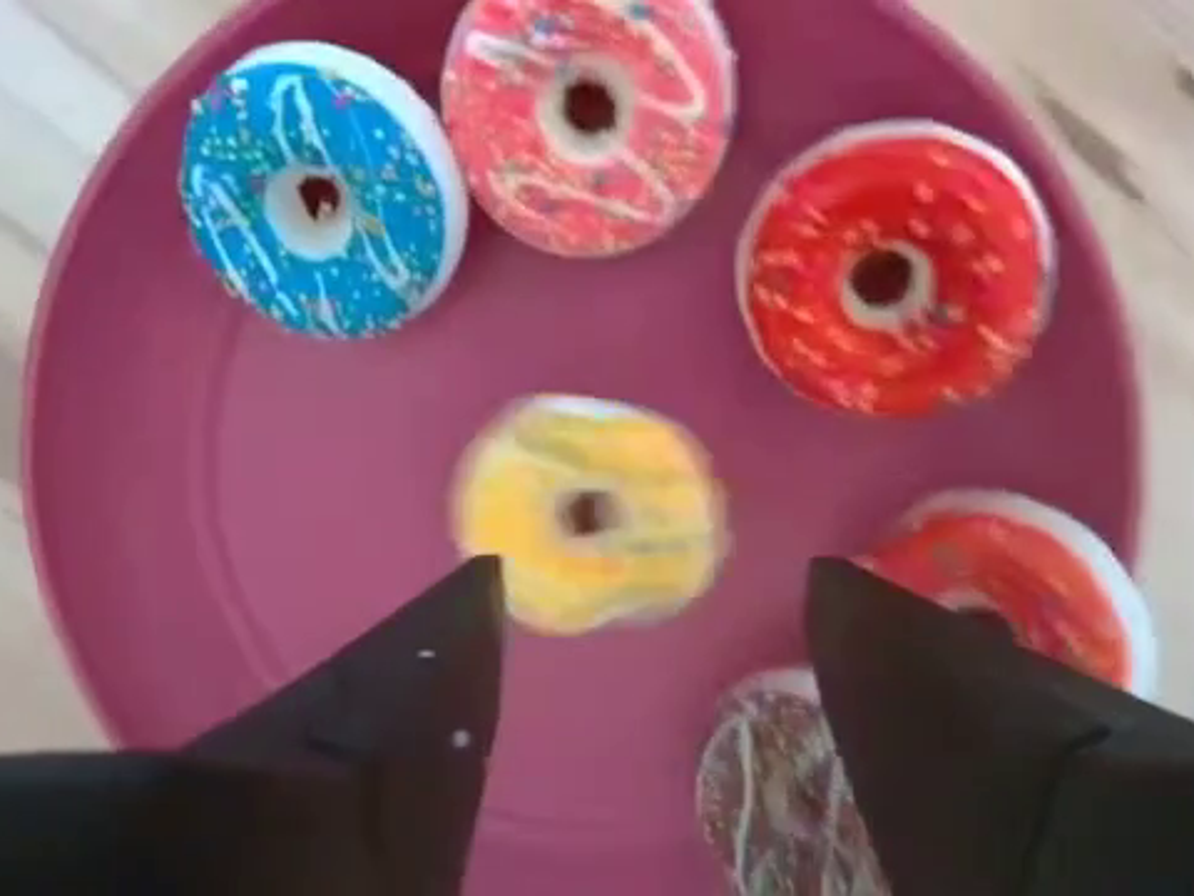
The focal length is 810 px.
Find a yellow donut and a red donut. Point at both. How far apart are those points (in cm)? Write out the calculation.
Yellow donut: pixel (585, 486), depth ≈ 14.1 cm
Red donut: pixel (896, 245), depth ≈ 12.7 cm
Offset across the image ≈ 6.2 cm
Depth offset = 14.1 − 12.7 = 1.4 cm
Distance = √(offset across the image² + depth offset²) = √(6.2² + 1.4²) = 6.4 cm
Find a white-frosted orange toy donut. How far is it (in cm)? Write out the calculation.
Position in the image: (585, 85)
Edge pixels: (448, 128), (730, 128)
Size in the image = 730 − 448 = 282 px
Real size ≈ 4.5 cm
Distance from the camera = focal length × real size ÷ size in the image = 810 × 4.5 ÷ 282 = 12.9 cm
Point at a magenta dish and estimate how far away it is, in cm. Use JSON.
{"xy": [242, 449], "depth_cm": 16.5}
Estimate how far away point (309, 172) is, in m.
0.130
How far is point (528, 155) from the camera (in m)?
0.129
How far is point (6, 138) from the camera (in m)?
0.160
